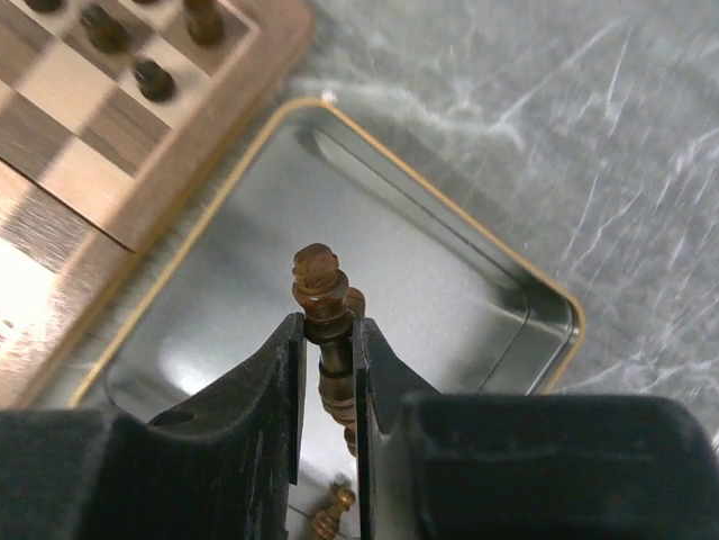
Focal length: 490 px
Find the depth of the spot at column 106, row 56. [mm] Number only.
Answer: 216
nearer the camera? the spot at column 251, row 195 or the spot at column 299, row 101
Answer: spot at column 299, row 101
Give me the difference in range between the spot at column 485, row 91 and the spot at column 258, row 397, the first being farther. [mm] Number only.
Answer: 194
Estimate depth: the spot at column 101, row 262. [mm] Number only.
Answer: 224
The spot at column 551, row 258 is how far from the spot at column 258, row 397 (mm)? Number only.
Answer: 253
